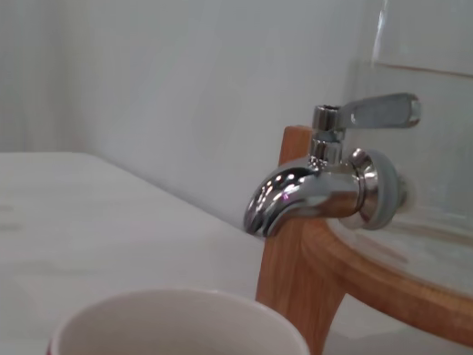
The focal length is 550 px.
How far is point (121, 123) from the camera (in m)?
0.72
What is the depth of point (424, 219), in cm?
22.6
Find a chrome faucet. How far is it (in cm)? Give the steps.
Position in the image: (357, 187)
Endpoints: (328, 106), (335, 217)
Span in the image = sqrt((335 - 328)^2 + (217 - 106)^2) = 111 px
Actual span: about 4.4 cm
Distance = focal length * actual span / span in the image = 550 * 4.4 / 111 = 21.8 cm
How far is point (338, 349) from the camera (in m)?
0.36
